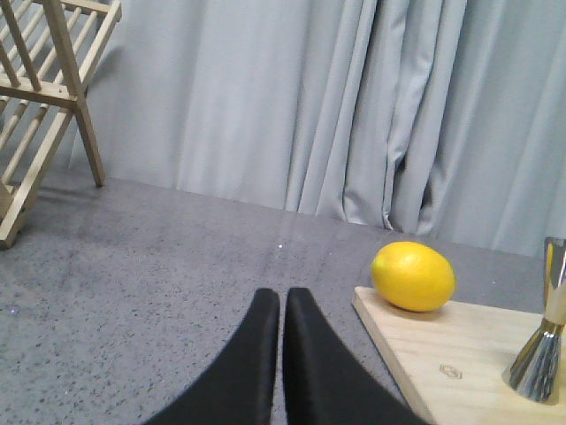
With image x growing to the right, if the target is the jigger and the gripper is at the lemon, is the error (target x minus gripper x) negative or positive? Positive
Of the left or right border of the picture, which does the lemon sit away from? Left
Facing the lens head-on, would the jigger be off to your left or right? Left
